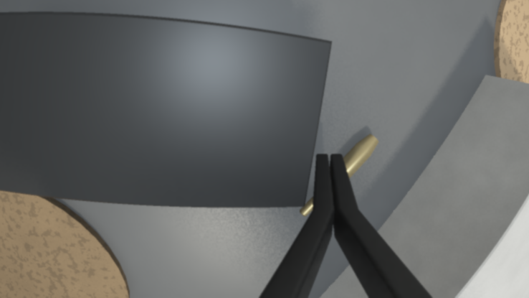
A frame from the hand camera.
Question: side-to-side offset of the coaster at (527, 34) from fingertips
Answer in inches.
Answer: 5.3 to the right

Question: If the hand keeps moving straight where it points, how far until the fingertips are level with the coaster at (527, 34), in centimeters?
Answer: 7.0

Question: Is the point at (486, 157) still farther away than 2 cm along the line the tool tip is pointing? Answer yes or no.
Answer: No

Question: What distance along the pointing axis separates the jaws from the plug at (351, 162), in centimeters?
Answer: 0.9

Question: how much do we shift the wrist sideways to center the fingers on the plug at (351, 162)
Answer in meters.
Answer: 0.010 to the right

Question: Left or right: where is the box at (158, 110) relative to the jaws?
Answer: left

